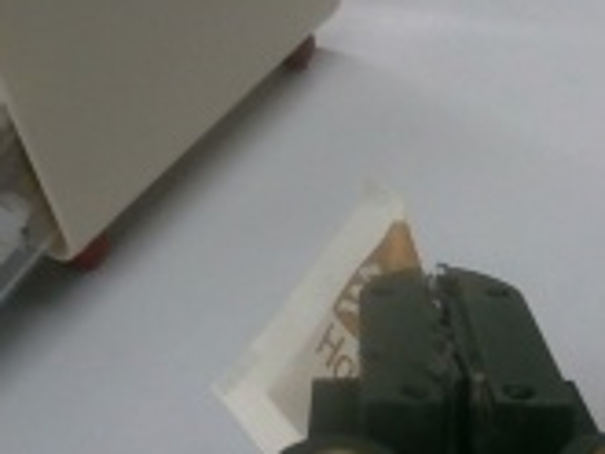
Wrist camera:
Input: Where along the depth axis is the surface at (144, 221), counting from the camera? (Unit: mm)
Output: Approx. 256 millimetres.
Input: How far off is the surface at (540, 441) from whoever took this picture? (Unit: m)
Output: Approx. 0.076 metres.
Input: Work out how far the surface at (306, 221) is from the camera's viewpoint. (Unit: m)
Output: Approx. 0.248 metres.
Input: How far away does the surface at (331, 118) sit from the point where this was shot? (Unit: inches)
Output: Approx. 11.3 inches.
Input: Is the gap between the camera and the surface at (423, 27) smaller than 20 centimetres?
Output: No.
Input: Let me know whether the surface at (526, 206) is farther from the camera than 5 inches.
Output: Yes.
